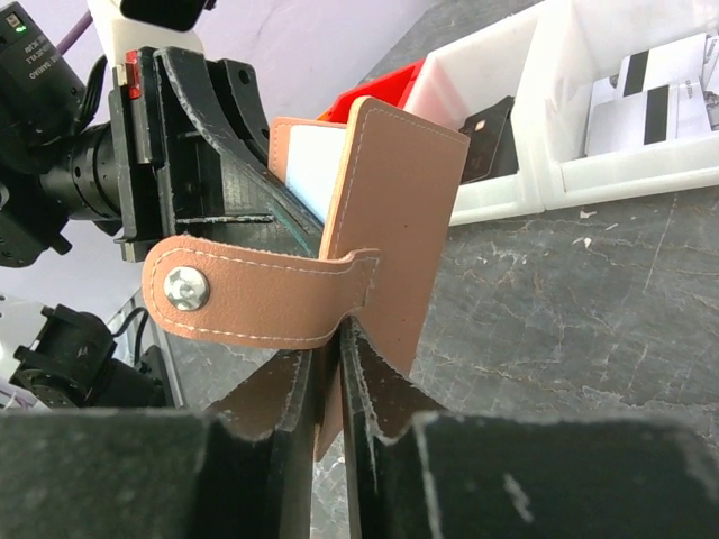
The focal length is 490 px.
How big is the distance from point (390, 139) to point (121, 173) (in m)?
0.149

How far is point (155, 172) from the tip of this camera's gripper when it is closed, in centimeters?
12.6

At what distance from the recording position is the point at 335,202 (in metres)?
0.118

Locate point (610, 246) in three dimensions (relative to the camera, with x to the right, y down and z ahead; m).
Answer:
(0.159, -0.015, 0.316)

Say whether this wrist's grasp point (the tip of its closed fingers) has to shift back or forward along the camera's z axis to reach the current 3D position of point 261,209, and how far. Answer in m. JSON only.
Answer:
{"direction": "forward", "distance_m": 0.054}

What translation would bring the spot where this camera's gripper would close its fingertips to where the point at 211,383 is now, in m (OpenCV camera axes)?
(-0.143, 0.101, 0.344)

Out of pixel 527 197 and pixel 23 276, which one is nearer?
pixel 527 197

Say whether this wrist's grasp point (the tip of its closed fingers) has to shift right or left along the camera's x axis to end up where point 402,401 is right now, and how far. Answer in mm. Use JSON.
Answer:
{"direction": "right", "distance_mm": 17}

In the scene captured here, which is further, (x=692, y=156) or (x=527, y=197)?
(x=527, y=197)

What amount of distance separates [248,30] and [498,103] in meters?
0.443

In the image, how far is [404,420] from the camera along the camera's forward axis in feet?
0.244

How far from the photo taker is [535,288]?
0.331 meters

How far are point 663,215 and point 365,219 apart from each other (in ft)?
0.857

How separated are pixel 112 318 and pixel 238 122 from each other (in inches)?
26.59

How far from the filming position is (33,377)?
42.6 centimetres

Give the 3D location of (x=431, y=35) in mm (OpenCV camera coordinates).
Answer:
(102, -332, 693)

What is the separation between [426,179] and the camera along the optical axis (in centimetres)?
13.3

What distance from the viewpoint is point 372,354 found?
0.359ft

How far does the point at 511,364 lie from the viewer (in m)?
0.307

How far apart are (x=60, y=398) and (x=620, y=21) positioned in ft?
1.879

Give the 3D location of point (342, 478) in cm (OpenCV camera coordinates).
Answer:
(-1.2, 14.2, 32.8)

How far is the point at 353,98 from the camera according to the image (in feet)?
1.733

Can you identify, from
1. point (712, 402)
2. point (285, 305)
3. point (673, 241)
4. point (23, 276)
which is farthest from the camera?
point (23, 276)

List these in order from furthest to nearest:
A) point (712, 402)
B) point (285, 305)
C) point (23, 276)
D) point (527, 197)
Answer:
point (23, 276), point (527, 197), point (712, 402), point (285, 305)

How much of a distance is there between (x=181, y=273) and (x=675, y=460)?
0.088m

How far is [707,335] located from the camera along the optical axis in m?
0.252

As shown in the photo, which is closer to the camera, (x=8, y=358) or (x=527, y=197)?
(x=527, y=197)
